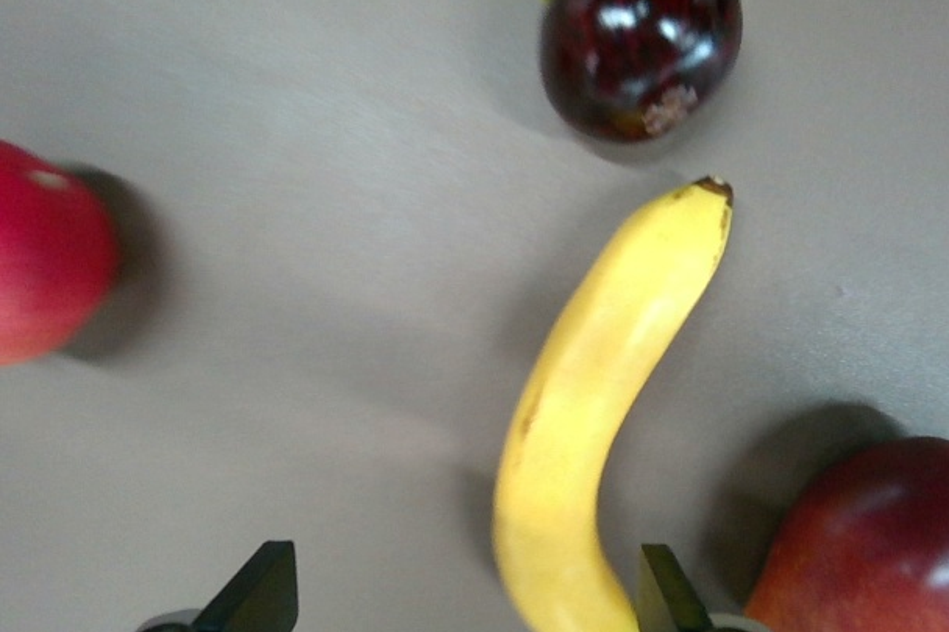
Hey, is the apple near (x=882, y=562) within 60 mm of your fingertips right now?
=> no
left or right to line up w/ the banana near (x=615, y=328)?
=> right
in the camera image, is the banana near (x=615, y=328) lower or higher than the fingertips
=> higher
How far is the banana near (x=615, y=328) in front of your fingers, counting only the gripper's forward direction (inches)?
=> 1.6
